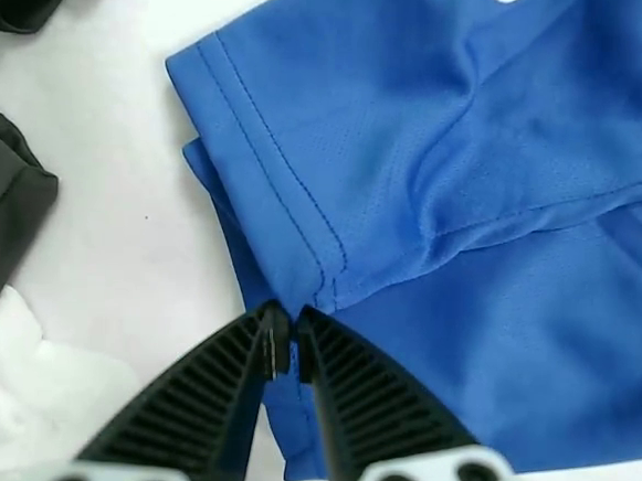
[request] Looking at this photo, what's the depth of the surface at <309, 49>?
[A] 28.8 centimetres [B] 15.5 centimetres
[reply] B
[request] How far back from the blue shirt at <460, 201> is the white garment at <31, 391> along the optical axis?
[A] 2.0 centimetres [B] 3.4 centimetres
[reply] B
[request] Depth estimate for the surface at <332, 237>, please.
[A] 27.9 centimetres [B] 14.7 centimetres
[reply] B
[request] Distance, the surface at <199, 234> to the white garment at <31, 391>?
[A] 15.2 centimetres [B] 5.4 centimetres [C] 25.6 centimetres [D] 9.0 centimetres
[reply] D
